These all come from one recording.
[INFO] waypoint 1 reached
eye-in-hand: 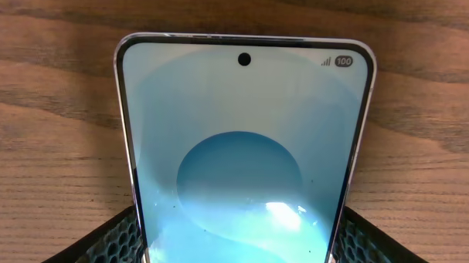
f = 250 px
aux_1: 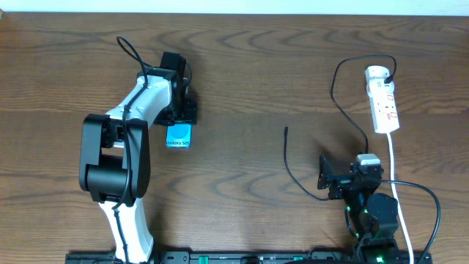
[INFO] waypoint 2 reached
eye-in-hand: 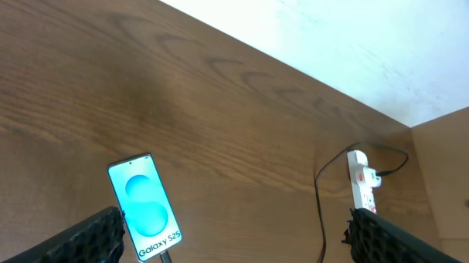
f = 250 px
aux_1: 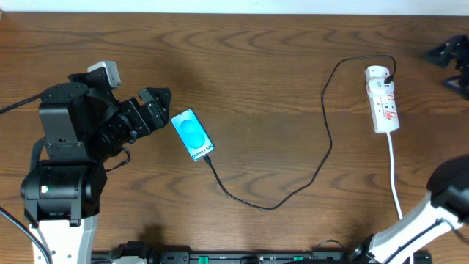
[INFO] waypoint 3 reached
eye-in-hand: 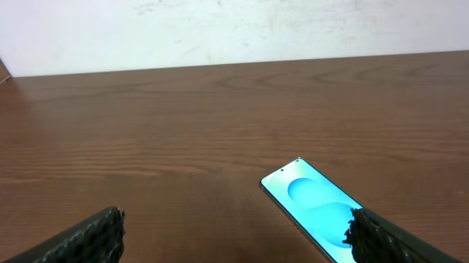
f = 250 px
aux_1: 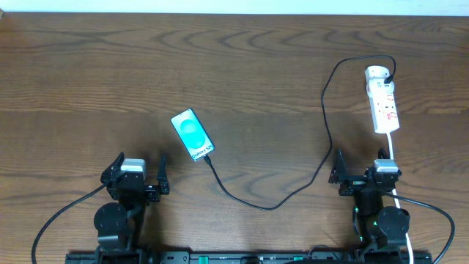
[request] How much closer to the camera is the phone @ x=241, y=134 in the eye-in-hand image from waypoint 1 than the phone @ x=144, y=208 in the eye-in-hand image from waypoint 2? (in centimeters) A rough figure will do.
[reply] 30 cm
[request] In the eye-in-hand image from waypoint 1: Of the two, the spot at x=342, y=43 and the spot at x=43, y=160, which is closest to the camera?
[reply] the spot at x=342, y=43
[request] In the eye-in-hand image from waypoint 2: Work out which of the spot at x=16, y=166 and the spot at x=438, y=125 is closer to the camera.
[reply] the spot at x=16, y=166
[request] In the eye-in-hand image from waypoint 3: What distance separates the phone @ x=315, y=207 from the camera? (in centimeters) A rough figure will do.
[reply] roughly 27 cm
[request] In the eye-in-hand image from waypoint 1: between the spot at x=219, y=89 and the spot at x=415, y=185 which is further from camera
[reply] the spot at x=415, y=185
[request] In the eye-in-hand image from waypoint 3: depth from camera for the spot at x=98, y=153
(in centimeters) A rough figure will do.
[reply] roughly 37 cm
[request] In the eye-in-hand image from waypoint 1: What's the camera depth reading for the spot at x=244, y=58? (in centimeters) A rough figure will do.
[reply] roughly 7 cm
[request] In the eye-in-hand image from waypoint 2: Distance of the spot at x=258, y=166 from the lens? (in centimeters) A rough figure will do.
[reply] roughly 52 cm
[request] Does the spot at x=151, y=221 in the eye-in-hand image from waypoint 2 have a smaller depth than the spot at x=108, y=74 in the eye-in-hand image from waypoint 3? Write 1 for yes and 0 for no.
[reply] 1
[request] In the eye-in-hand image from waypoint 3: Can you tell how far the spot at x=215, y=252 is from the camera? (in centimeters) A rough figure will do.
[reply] roughly 24 cm
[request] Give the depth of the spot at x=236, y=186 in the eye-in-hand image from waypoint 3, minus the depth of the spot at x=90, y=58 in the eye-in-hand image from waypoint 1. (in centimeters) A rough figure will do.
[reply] 23 cm
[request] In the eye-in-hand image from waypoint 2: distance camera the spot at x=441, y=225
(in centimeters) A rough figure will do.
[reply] roughly 84 cm
